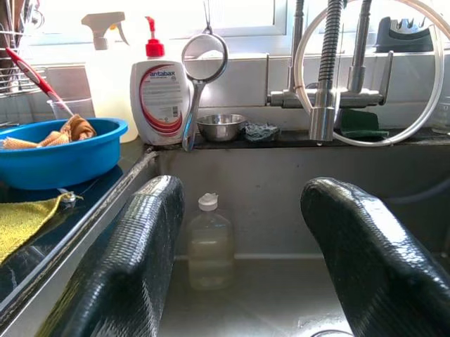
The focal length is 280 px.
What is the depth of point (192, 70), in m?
0.475
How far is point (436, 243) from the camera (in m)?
0.525
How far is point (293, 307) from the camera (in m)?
0.451
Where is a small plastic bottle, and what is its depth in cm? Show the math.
Pixel: (210, 241)
Edges: (185, 241), (234, 241)
Size in pixels = 234 − 185 = 49 px
Real size ≈ 8.4 cm
Distance from the camera = focal length × real size / size in pixels = 280 × 8.4 / 49 = 48.0 cm
